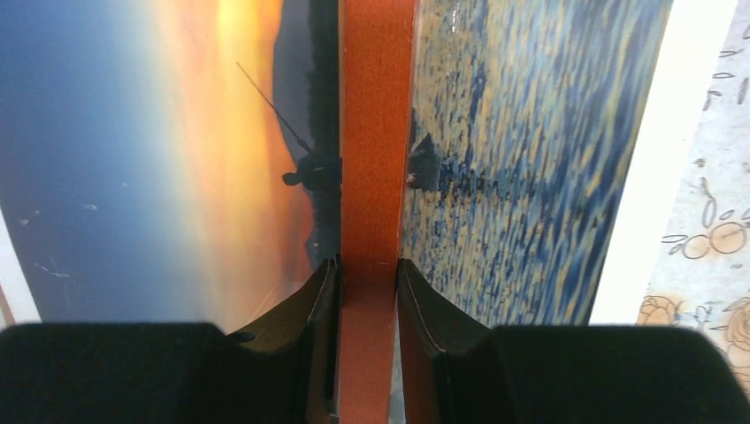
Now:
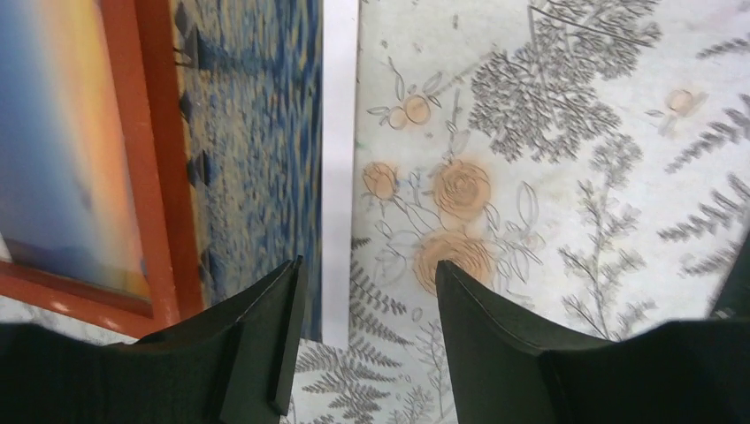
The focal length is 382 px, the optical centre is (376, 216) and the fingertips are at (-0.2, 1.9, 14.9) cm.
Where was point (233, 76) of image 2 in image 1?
[478, 200]
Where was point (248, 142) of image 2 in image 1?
[485, 277]
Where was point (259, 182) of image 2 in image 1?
[491, 322]
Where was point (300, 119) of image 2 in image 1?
[572, 253]
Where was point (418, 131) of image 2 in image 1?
[723, 261]
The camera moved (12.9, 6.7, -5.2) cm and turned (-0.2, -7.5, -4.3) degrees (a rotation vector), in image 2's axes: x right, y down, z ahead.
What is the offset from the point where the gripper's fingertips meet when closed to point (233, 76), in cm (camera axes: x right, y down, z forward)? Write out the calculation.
Match in image 1: (478, 200)
Lens distortion: small
With the camera's turn undone = (478, 200) rotated by (0.2, 7.5, 4.3) degrees = (535, 208)
Shift in x = 535 - 233 = 302 px
Pixels from centre = 535 - 376 = 159 px
Depth = (focal length * move right - pixels from centre * move ahead) / shift = (382 * 12.9 - 159 * (-5.2)) / 302 = (4927.8 - (-826.8)) / 302 = 5754.6 / 302 = 19.1 cm
Right of the camera = (x - centre x) * depth / focal length = (233 - 376) * 19.1 / 382 = -7.2 cm
Down from the camera = (y - centre y) * depth / focal length = (76 - 216) * 19.1 / 382 = -7.0 cm
From the fingertips = (right, down, depth) - fingertips = (-7.2, -7.0, 19.1) - (-0.2, 1.9, 14.9) = (-7.0, -8.9, 4.2) cm
Is that point where the fingertips would close? no
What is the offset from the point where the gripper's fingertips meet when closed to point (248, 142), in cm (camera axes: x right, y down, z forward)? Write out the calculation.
Match in image 1: (485, 277)
Lens distortion: small
With the camera's turn undone = (485, 277) rotated by (0.2, 7.5, 4.3) degrees = (536, 289)
Shift in x = 536 - 248 = 288 px
Pixels from centre = 536 - 376 = 160 px
Depth = (focal length * move right - pixels from centre * move ahead) / shift = (382 * 12.9 - 160 * (-5.2)) / 288 = (4927.8 - (-832)) / 288 = 5759.8 / 288 = 20.0 cm
Right of the camera = (x - centre x) * depth / focal length = (248 - 376) * 20.0 / 382 = -6.7 cm
Down from the camera = (y - centre y) * depth / focal length = (142 - 216) * 20.0 / 382 = -3.9 cm
From the fingertips = (right, down, depth) - fingertips = (-6.7, -3.9, 20.0) - (-0.2, 1.9, 14.9) = (-6.5, -5.8, 5.1) cm
Is that point where the fingertips would close? no
